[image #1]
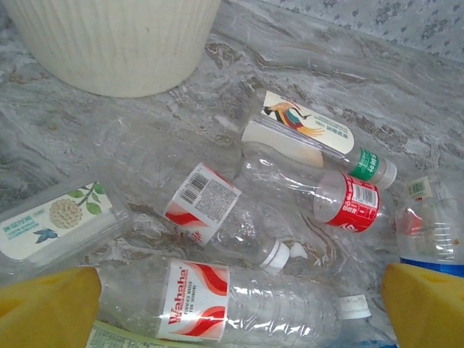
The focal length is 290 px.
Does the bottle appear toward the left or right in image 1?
right
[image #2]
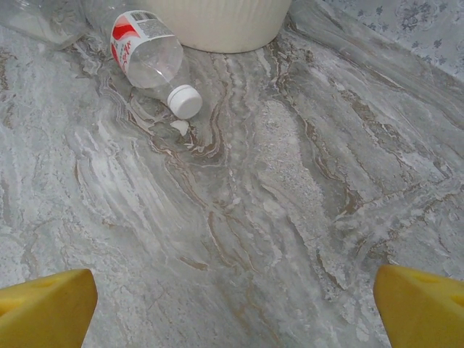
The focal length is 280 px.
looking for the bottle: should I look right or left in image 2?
left
